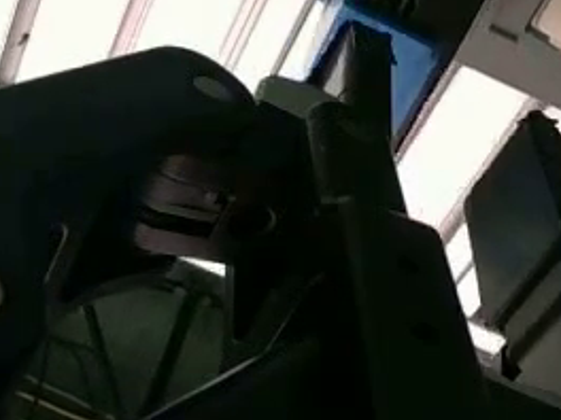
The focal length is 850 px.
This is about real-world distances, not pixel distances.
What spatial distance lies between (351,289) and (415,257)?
10 millimetres

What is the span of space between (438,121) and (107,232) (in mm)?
262

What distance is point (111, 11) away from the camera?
1.124ft

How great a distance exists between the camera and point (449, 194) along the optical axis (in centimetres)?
36.5

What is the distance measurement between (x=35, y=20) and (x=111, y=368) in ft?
4.267

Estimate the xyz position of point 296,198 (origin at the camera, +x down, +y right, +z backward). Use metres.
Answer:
(-0.002, 0.002, -0.109)

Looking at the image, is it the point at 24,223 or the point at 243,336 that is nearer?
the point at 24,223

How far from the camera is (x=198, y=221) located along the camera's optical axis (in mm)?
109

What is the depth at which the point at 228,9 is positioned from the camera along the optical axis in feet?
1.094

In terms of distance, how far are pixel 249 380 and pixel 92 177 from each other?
28mm

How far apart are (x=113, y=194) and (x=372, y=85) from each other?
53 mm

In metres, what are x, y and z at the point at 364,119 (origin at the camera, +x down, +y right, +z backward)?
(-0.013, 0.012, -0.117)

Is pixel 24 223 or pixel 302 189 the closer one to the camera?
pixel 24 223

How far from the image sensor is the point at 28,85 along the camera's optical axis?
9.5cm

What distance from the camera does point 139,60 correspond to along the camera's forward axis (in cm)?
10.8

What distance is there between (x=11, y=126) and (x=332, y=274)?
1.44 inches

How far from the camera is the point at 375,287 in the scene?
84 mm

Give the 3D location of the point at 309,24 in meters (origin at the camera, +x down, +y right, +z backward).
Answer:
(-0.073, 0.012, -0.331)

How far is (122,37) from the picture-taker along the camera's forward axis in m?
0.348

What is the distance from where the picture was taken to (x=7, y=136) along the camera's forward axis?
8.8cm
